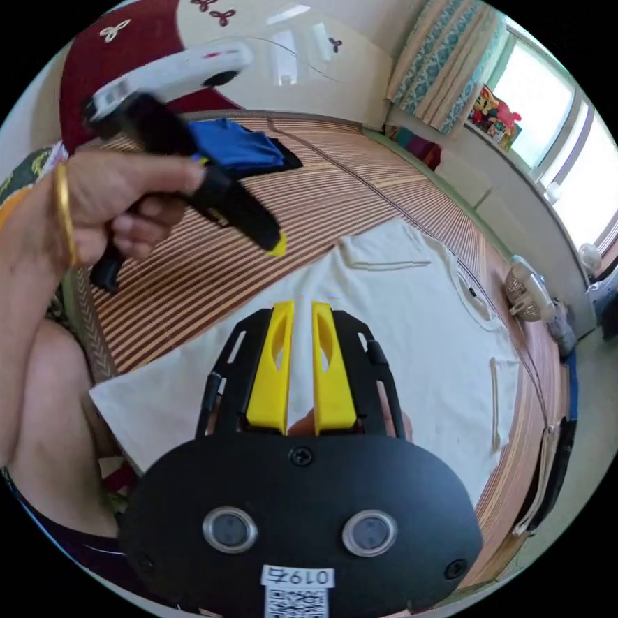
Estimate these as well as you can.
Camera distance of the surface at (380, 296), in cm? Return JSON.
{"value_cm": 40.6}

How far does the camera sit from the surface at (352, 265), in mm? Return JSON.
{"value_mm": 416}

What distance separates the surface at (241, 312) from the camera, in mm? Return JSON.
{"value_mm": 306}

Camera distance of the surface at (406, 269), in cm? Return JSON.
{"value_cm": 47.3}

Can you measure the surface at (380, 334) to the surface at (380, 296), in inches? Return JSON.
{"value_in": 3.5}

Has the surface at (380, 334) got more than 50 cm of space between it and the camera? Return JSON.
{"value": false}

